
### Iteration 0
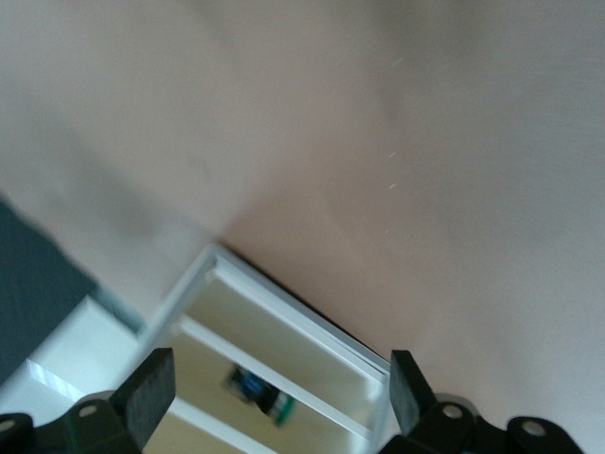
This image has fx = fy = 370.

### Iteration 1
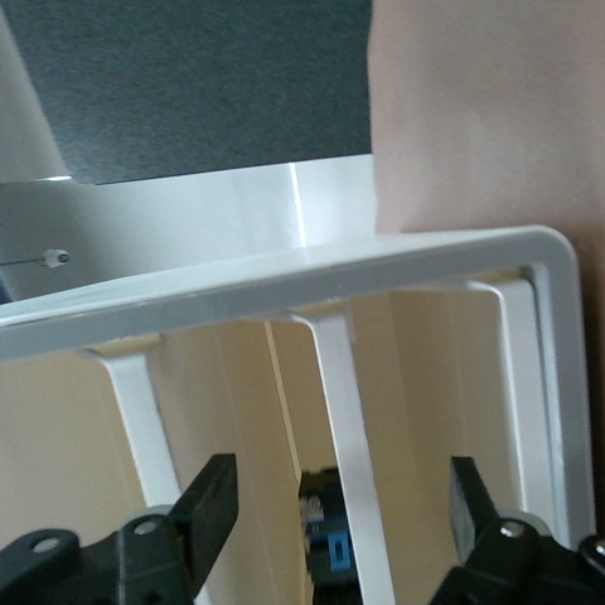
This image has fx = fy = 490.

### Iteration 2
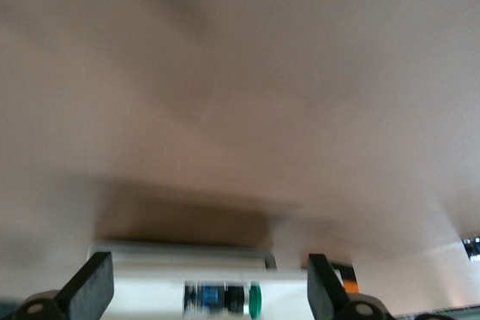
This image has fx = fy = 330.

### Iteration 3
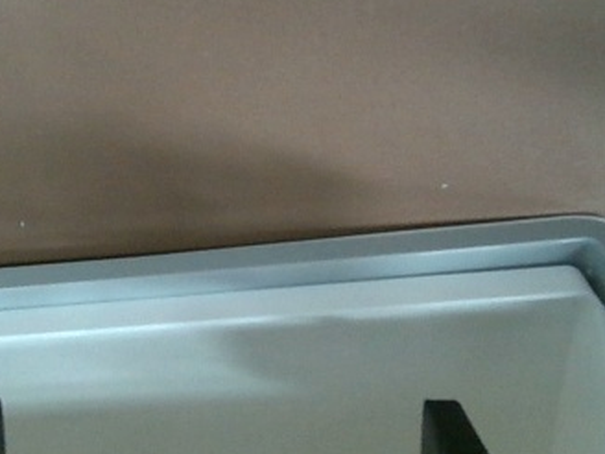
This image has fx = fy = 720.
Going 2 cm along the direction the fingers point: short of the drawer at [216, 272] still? yes
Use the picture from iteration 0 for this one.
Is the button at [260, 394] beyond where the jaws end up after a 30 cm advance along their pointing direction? no
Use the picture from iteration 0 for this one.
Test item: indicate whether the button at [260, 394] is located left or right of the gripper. left
